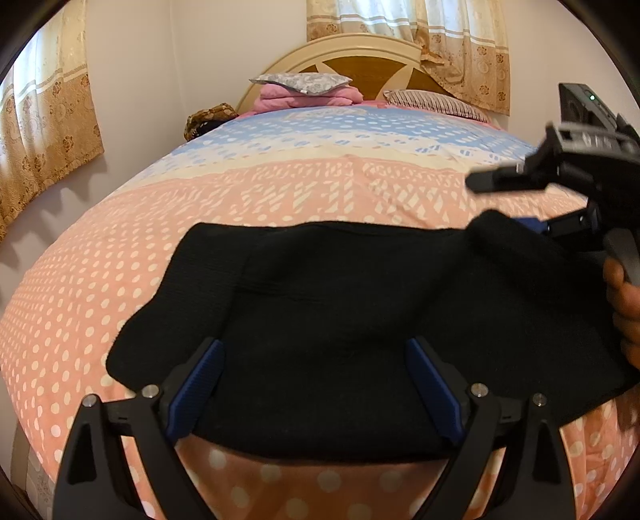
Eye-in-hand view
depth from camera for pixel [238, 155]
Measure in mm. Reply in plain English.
The depth of pixel [238, 155] is 365 millimetres.
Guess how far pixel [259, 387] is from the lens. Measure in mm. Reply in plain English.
The estimated depth of pixel [259, 387] from the camera is 101 millimetres.
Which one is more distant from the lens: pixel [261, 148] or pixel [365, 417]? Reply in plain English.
For pixel [261, 148] versus pixel [365, 417], the deeper object is pixel [261, 148].
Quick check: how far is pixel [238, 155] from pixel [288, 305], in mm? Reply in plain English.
In the real scene, pixel [238, 155] and pixel [288, 305] are separated by 330 millimetres, point to point.
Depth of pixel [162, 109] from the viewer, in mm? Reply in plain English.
Pixel [162, 109] sits 1268 millimetres from the camera.
